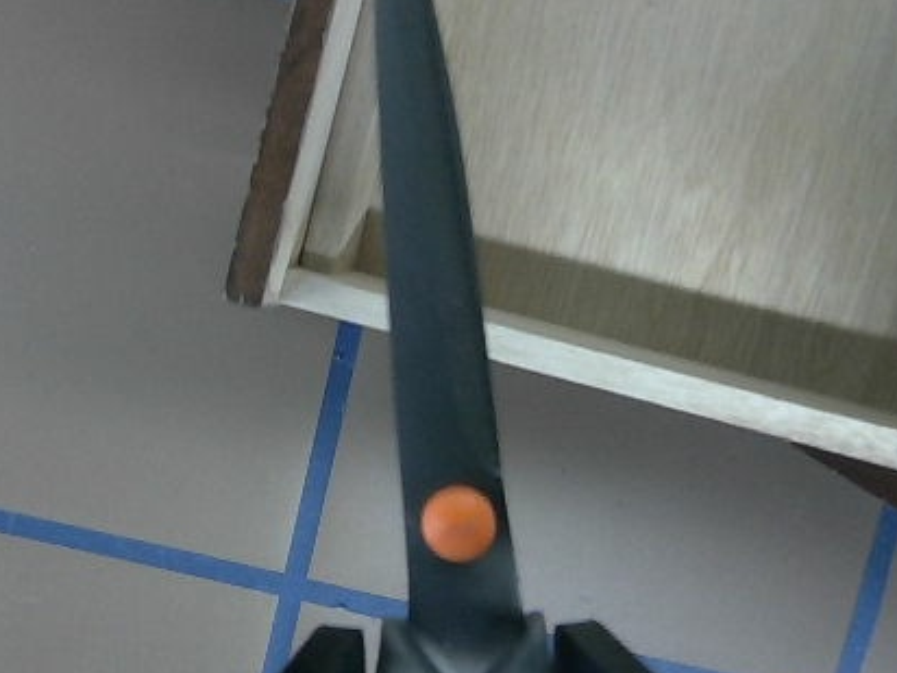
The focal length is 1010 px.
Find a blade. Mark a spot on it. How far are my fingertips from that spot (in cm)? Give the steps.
Where the fingertips would meet: pixel (453, 672), depth ≈ 16.0 cm
Blade: pixel (464, 606), depth ≈ 14.4 cm
Ahead = object depth - fingertip depth = 14.4 - 16.0 = -1.6 cm
Right of the fingertips ≈ 0.0 cm
Down from the fingertips ≈ -1.5 cm
Straight-line distance = √(ahead² + right² + down²) = √((-1.6)² + 0.0² + (-1.5)²) = 2.2 cm
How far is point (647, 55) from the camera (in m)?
0.286
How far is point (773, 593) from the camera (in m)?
0.425
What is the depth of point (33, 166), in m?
0.410
